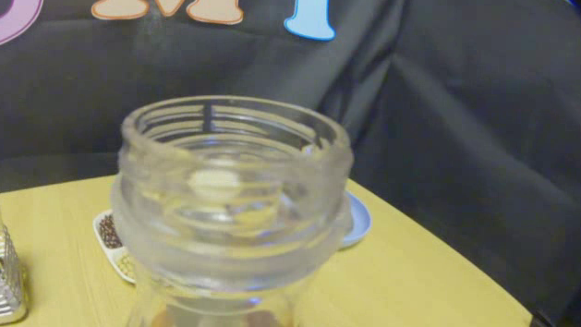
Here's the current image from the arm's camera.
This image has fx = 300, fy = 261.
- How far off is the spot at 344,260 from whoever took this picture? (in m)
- It's about 0.384 meters away.
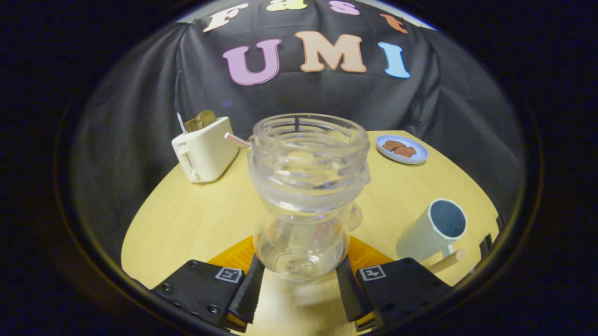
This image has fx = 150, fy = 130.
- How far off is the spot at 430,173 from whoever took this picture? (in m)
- It's about 0.341 meters away.
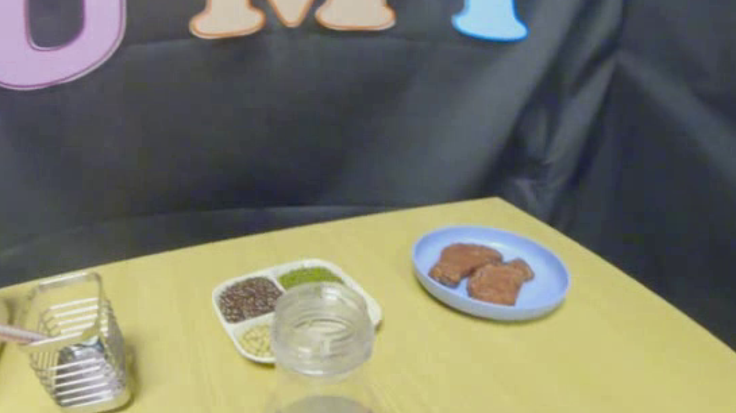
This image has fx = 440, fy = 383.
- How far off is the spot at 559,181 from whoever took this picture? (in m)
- It's about 0.941 meters away.
